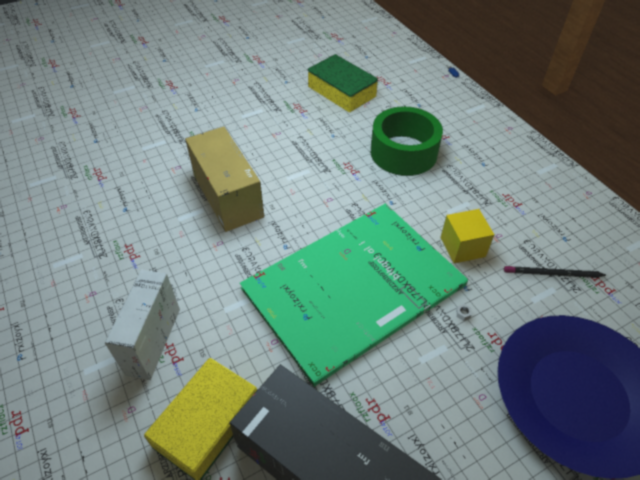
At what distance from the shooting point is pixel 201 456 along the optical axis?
0.494m

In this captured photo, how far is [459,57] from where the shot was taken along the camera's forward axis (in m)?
2.126

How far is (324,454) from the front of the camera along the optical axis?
463 millimetres

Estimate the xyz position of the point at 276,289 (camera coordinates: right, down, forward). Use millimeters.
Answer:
(-52, 59, 639)

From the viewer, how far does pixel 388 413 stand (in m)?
0.555

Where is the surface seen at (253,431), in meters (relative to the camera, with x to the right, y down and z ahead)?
(-0.059, 0.170, 0.476)

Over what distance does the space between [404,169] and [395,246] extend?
0.144 meters

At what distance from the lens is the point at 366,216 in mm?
714

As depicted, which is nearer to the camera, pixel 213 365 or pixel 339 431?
pixel 339 431

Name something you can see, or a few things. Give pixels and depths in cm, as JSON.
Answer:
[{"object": "pen", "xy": [553, 272], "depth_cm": 66.1}, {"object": "sponge", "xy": [342, 82], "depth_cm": 86.7}]

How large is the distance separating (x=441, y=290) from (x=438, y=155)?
25.6 centimetres

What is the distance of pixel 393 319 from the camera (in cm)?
61.3

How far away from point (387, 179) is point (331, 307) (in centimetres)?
24.1

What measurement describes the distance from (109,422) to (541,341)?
18.49 inches

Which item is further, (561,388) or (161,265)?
(161,265)

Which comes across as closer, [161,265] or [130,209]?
[161,265]

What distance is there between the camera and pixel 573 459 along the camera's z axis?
0.511 m

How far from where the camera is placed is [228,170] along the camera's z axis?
27.04 inches
